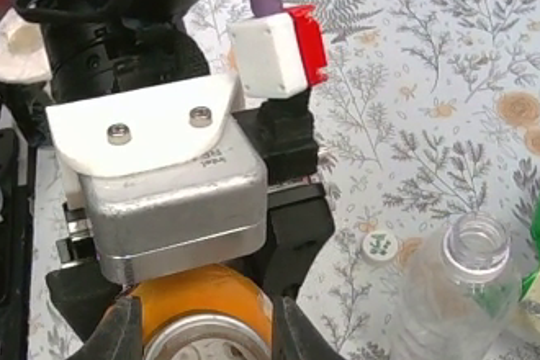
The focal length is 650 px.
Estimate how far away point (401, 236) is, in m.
0.541
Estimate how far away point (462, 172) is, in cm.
56.2
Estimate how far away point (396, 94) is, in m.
0.614
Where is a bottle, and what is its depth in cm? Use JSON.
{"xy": [459, 290], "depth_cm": 32.4}
